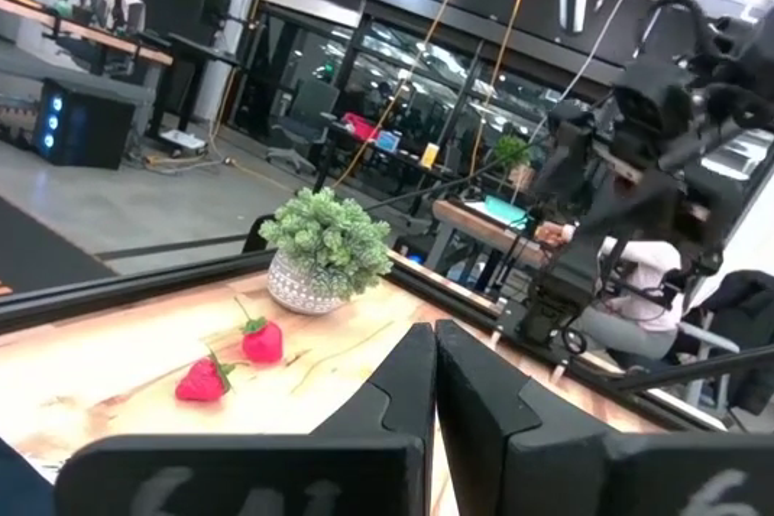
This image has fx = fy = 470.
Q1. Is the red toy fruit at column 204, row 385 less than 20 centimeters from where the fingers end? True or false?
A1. false

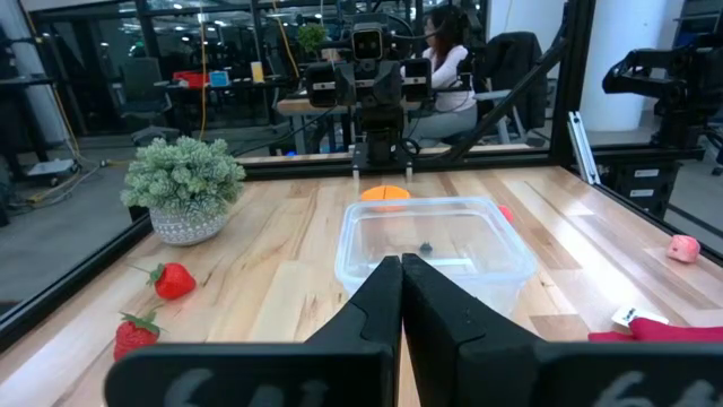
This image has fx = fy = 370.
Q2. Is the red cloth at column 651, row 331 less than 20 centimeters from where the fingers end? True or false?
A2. false

